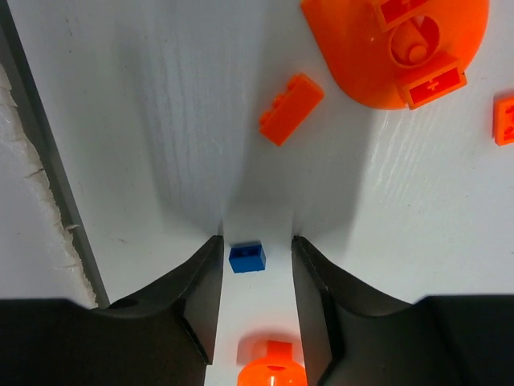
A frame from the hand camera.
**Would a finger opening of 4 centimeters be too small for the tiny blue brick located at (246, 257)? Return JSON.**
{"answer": false}

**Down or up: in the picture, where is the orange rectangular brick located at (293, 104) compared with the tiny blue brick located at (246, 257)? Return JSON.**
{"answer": "up"}

